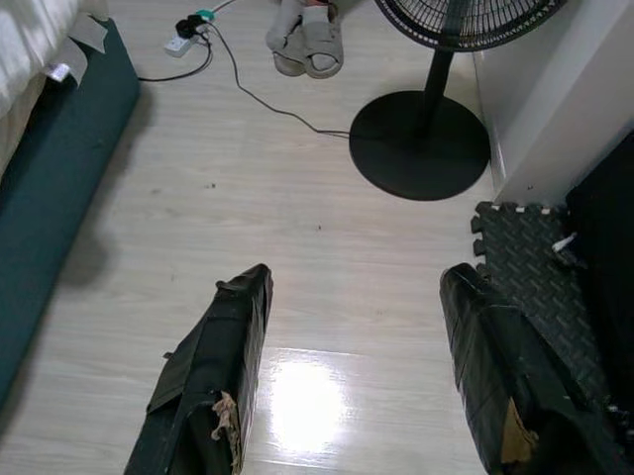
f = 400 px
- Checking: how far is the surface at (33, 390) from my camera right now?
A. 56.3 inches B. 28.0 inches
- B. 28.0 inches
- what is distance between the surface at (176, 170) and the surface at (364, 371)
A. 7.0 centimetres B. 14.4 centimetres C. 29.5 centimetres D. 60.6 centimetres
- D. 60.6 centimetres
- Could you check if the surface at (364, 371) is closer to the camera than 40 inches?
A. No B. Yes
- B. Yes
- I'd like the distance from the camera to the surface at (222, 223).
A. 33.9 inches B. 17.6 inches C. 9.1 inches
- A. 33.9 inches
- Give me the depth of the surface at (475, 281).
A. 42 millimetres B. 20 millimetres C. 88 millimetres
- C. 88 millimetres
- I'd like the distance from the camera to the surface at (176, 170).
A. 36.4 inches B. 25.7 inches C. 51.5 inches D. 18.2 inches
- A. 36.4 inches
